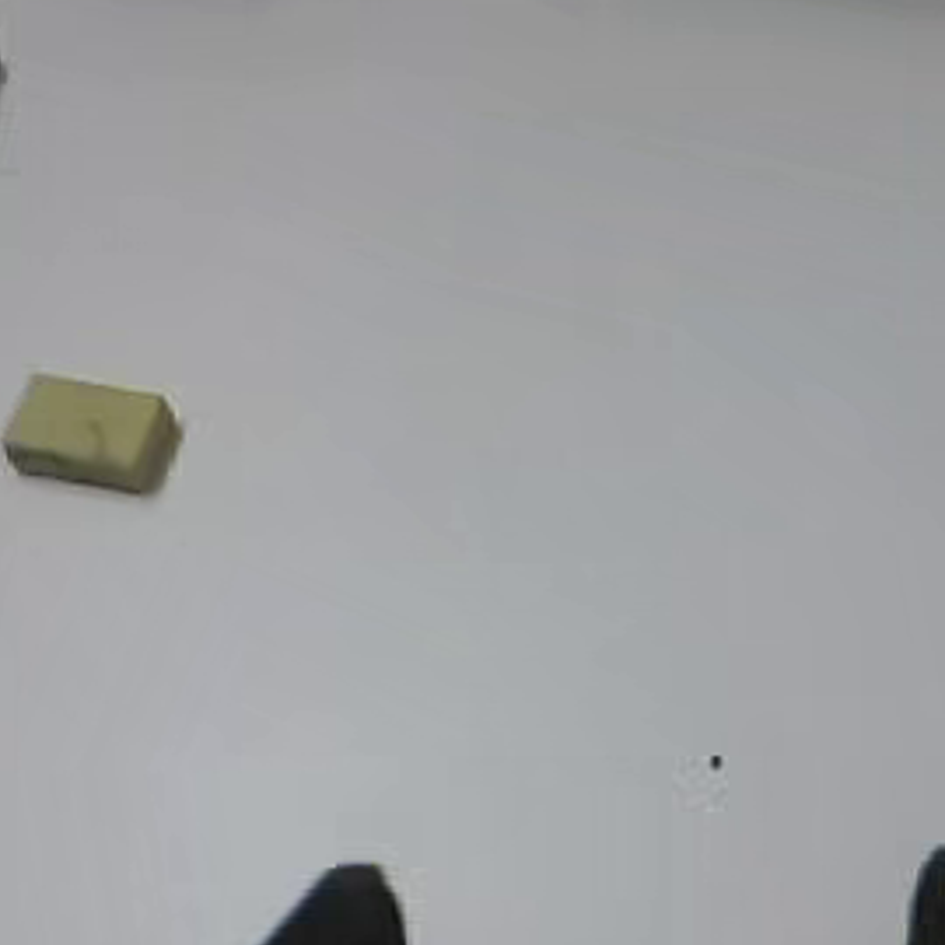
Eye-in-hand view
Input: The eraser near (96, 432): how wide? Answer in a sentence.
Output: I'd estimate 0.023 m.
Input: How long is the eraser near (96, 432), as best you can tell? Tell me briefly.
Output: About 0.037 m.
